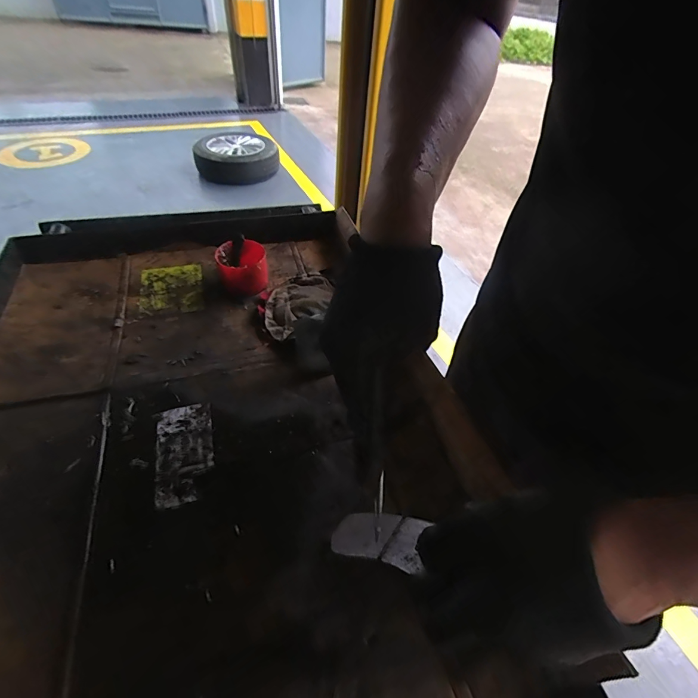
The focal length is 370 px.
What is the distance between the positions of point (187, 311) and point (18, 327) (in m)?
0.189

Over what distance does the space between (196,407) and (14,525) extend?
0.523 feet

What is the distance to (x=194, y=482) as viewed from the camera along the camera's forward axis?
12.83 inches

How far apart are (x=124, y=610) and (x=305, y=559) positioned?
0.128 m

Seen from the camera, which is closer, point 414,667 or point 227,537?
point 414,667

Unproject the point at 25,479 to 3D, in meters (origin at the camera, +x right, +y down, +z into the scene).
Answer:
(-0.276, 0.112, 0.312)

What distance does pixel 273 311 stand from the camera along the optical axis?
473mm

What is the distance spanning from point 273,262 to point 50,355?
0.982ft

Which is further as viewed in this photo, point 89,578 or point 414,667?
point 89,578

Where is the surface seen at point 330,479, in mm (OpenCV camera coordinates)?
(-17, 118, 330)

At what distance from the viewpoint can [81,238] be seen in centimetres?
52.8

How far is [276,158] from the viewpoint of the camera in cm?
256.9

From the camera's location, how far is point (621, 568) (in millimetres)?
179

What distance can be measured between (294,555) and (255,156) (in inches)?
105.70

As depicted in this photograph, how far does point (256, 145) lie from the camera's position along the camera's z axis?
2.534 meters

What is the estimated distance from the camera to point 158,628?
0.253 metres

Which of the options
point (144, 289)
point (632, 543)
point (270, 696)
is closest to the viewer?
point (632, 543)

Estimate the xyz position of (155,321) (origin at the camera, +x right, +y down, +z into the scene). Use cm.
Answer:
(-24.3, -3.4, 45.9)

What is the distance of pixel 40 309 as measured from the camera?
1.497 ft

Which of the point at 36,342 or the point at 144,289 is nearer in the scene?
the point at 36,342

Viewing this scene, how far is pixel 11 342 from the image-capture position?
419 mm

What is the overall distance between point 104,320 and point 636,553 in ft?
1.787

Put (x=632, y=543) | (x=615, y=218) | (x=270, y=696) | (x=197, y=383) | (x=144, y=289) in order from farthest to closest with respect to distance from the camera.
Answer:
(x=144, y=289) → (x=197, y=383) → (x=615, y=218) → (x=270, y=696) → (x=632, y=543)
